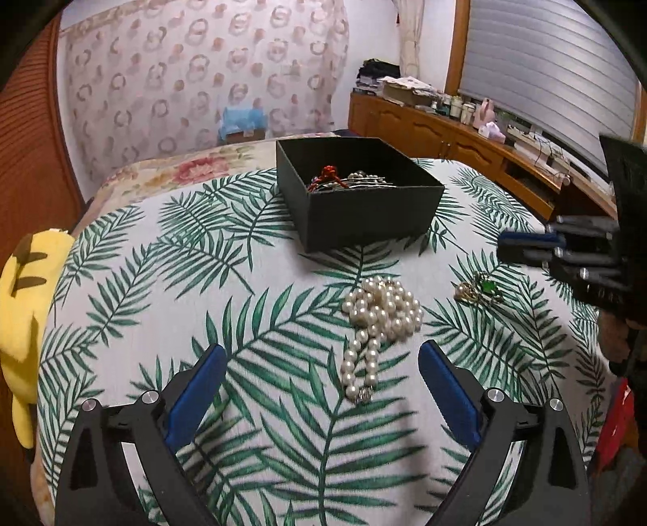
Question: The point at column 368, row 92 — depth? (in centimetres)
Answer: 170.0

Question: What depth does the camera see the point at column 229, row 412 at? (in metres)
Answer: 0.116

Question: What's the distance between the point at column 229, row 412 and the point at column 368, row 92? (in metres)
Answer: 2.336

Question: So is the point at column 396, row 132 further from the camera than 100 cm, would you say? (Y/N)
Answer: Y.

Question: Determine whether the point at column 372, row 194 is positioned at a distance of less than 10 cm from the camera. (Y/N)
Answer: N.

